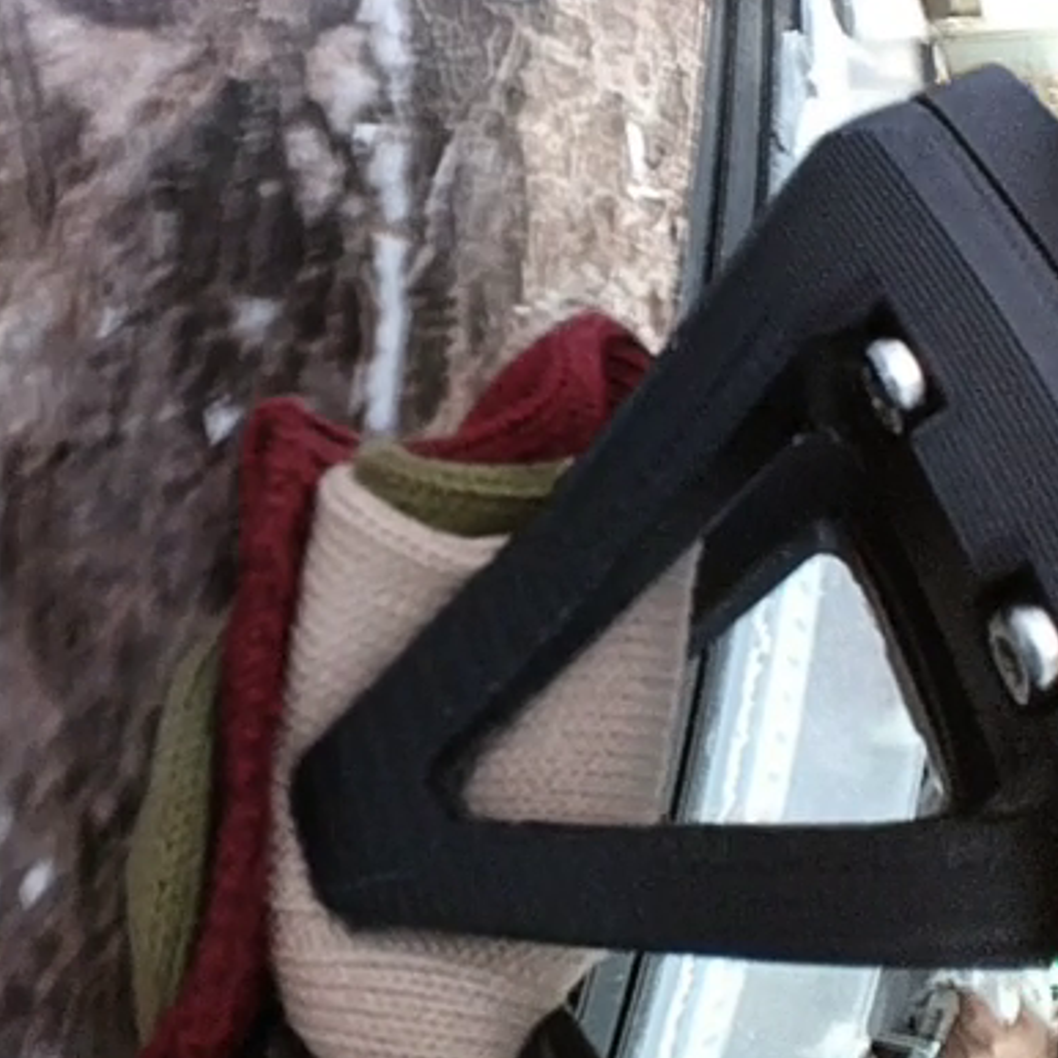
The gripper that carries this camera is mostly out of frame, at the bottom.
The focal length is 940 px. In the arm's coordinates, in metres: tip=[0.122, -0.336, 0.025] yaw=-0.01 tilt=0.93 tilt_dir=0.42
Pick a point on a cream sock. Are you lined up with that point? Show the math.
Cream sock: at (417, 1023)
Where the gripper would land if it went straight down: (293, 971)
Error right in the image ≈ -0.015 m, after correcting for the viewing angle (in raw pixels, the point is right of the landing spot)
Error up in the image ≈ 0.014 m, after correcting for the viewing angle (in raw pixels, the point is below the landing spot)
Image right, in the arm's axes = (cos(yaw), sin(yaw)) = (cos(-0.01), sin(-0.01)) = (1.000, -0.010)
Image up, in the arm's axes = (-sin(yaw), cos(yaw)) = (0.010, 1.000)
Move = error right · image right + error up · image up = -0.015 · (1.000, -0.010) + 0.014 · (0.010, 1.000) = (-0.015, 0.014) m
New position = tip + move = (0.122, -0.336) + (-0.015, 0.014) = (0.107, -0.322) m
Distance to move = √((-0.015)² + 0.014²) = 0.021 m
Lined up (within 0.02 m)? 0.021 ≥ 0.02, so no
